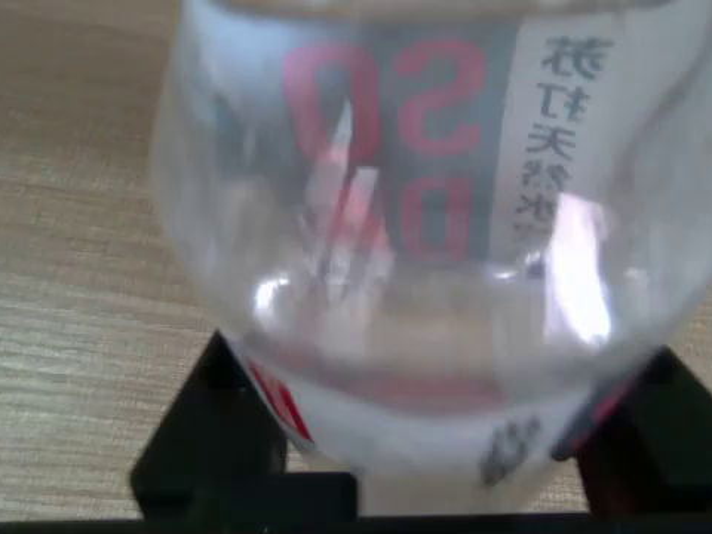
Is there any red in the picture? Yes, there is some red in the picture.
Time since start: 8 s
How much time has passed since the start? 8 seconds have passed since the start.
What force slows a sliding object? Friction slows a sliding object.
Would the bottle near 463,223 be farther from the viewpoint than point 83,355? Write 1 for yes and 0 for no. 1
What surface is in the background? It is a light brown surface with a wood grain.
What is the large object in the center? A clear bottle with a label
